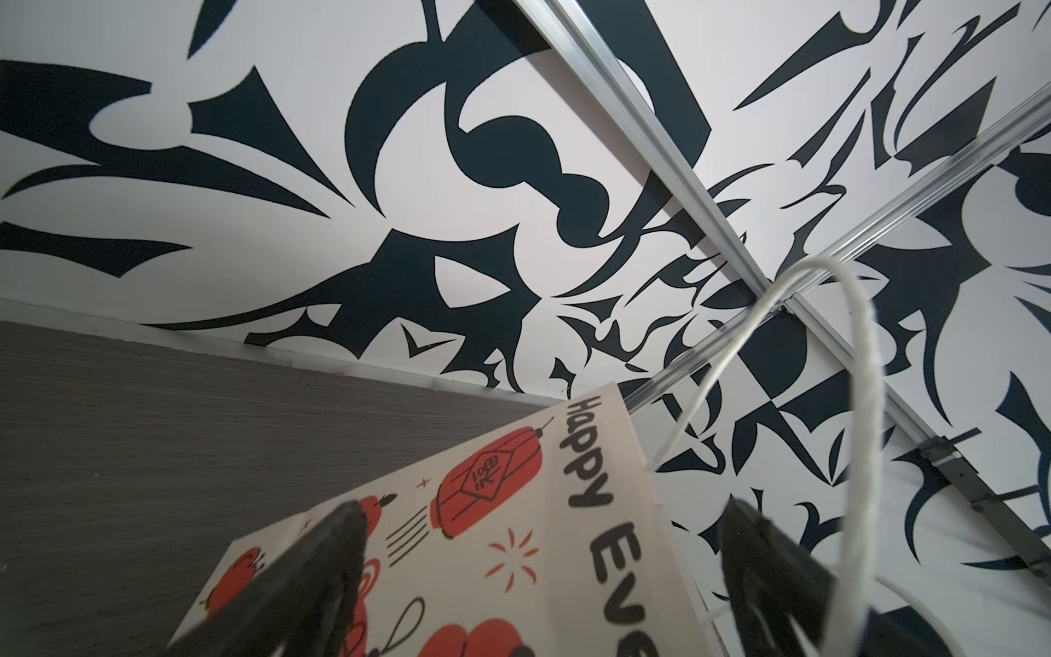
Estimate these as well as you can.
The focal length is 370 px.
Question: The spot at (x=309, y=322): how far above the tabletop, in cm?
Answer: 2.7 cm

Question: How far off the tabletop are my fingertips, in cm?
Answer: 30.6 cm

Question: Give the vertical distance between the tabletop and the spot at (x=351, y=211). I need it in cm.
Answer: 17.0 cm

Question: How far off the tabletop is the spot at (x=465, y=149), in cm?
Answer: 27.7 cm

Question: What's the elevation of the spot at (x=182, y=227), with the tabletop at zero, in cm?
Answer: 9.2 cm

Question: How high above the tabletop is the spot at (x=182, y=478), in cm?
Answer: 0.0 cm

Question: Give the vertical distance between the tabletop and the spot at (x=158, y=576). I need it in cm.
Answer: 0.0 cm

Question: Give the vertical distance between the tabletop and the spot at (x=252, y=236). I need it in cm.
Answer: 10.8 cm

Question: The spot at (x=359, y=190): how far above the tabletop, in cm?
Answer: 19.2 cm

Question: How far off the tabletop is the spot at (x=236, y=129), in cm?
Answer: 19.1 cm

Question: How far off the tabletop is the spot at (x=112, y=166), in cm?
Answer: 12.3 cm

